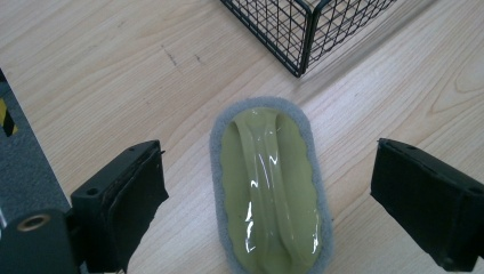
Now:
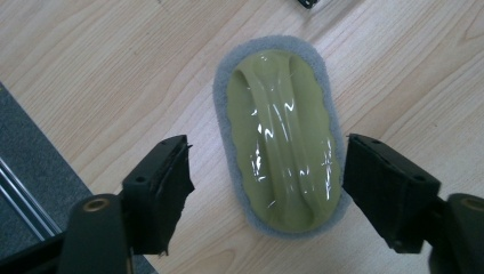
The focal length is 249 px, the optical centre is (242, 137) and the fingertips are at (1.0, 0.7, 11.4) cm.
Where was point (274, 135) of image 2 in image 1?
[258, 182]
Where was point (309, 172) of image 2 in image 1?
[289, 219]
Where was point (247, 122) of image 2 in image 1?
[236, 169]
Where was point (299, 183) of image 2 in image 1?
[279, 228]
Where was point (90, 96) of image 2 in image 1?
[101, 136]
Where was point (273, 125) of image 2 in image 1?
[257, 173]
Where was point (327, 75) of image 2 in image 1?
[311, 133]
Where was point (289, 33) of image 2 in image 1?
[280, 96]
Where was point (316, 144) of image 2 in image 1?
[298, 193]
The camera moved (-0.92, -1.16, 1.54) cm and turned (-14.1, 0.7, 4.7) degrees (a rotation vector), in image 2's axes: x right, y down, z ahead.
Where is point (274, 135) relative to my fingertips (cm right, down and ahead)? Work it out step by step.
Same point in image 1: (258, 182)
Lens distortion: small
Corrected for the turn = (258, 182) rotated by (14.1, -0.7, -4.7) degrees = (256, 119)
Parallax in x = 256 − 274 = -18 px
Pixels from centre = 256 − 242 = 14 px
Depth = (focal length × move right − pixels from centre × move ahead) / parallax = (249 × (-0.92) − 14 × 1.54) / (-18) = (-229.08 − 21.56) / (-18) = -250.64 / (-18) = 13.9 cm
Right of the camera = (x − centre x) × depth / focal length = (274 − 242) × 13.9 / 249 = 1.8 cm
Down from the camera = (y − centre y) × depth / focal length = (135 − 137) × 13.9 / 249 = -0.1 cm
Offset = (right, down, depth) − fingertips = (1.8, -0.1, 13.9) − (1.0, 0.7, 11.4) = (0.8, -0.8, 2.5) cm
Between the fingers? no
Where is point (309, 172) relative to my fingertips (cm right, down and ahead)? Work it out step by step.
Same point in image 1: (289, 219)
Lens distortion: small
Corrected for the turn = (289, 219) rotated by (14.1, -0.7, -4.7) degrees = (288, 151)
Parallax in x = 288 − 309 = -21 px
Pixels from centre = 288 − 242 = 46 px
Depth = (focal length × move right − pixels from centre × move ahead) / parallax = (249 × (-0.92) − 46 × 1.54) / (-21) = (-229.08 − 70.84) / (-21) = -299.92 / (-21) = 14.3 cm
Right of the camera = (x − centre x) × depth / focal length = (309 − 242) × 14.3 / 249 = 3.8 cm
Down from the camera = (y − centre y) × depth / focal length = (172 − 137) × 14.3 / 249 = 2.0 cm
Offset = (right, down, depth) − fingertips = (3.8, 2.0, 14.3) − (1.0, 0.7, 11.4) = (2.8, 1.3, 2.9) cm
Between the fingers? no
